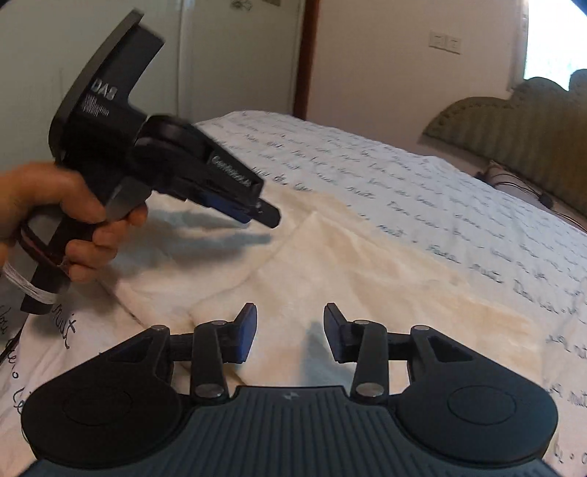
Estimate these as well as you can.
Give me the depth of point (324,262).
roughly 221 mm
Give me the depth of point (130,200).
roughly 154 mm
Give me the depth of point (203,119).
roughly 1091 mm
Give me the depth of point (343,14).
roughly 1156 mm
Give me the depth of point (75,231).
roughly 129 mm
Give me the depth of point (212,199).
roughly 183 mm
